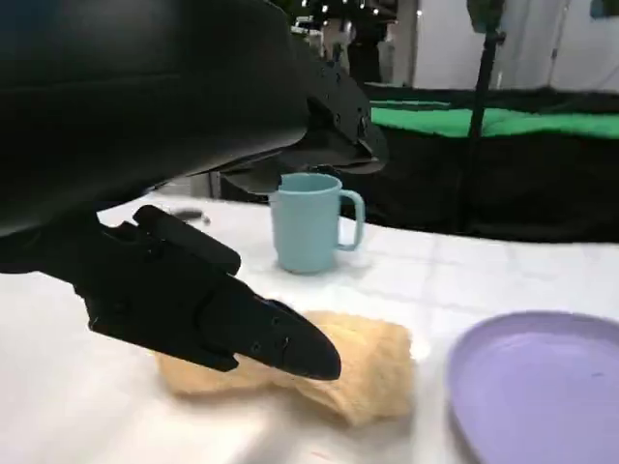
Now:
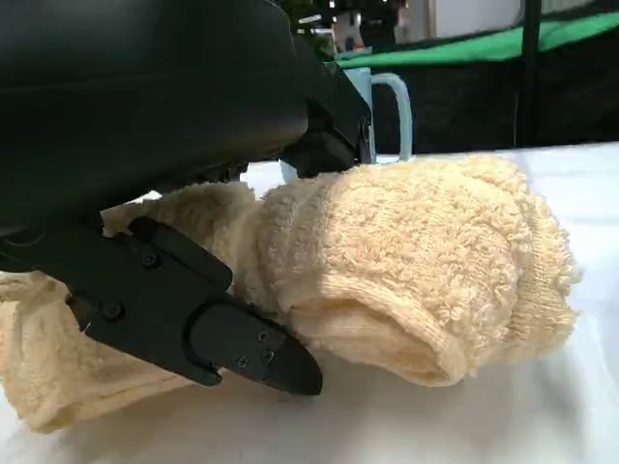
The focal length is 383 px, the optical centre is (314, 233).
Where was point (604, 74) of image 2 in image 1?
[522, 164]
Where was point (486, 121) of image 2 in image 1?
[434, 181]
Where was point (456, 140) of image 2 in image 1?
[410, 192]
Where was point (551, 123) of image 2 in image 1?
[483, 193]
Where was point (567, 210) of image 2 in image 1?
[447, 297]
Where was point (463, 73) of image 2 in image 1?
[422, 142]
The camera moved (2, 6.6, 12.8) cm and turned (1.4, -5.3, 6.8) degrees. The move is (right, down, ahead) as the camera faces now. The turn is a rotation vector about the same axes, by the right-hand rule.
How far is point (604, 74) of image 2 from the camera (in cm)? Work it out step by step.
Same point in image 1: (522, 164)
Lens distortion: small
Corrected for the turn = (522, 164) rotated by (-1.4, 5.3, -6.8) degrees = (559, 143)
Parallax in y = 143 − 74 = 69 px
Pixels from centre = 143 − 233 = -90 px
Depth = (focal length × move down − pixels from centre × move ahead) ÷ parallax = (383 × 6.6 − (-90) × 12.8) ÷ 69 = (2527.8 − (-1152)) ÷ 69 = 3679.8 ÷ 69 = 53.3 cm
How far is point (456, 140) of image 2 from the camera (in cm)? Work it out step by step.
Same point in image 1: (410, 192)
Lens distortion: small
Corrected for the turn = (410, 192) rotated by (-1.4, 5.3, -6.8) degrees = (443, 187)
Parallax in y = 187 − 140 = 47 px
Pixels from centre = 187 − 233 = -46 px
Depth = (focal length × move down − pixels from centre × move ahead) ÷ parallax = (383 × 6.6 − (-46) × 12.8) ÷ 47 = (2527.8 − (-588.8)) ÷ 47 = 3116.6 ÷ 47 = 66.3 cm
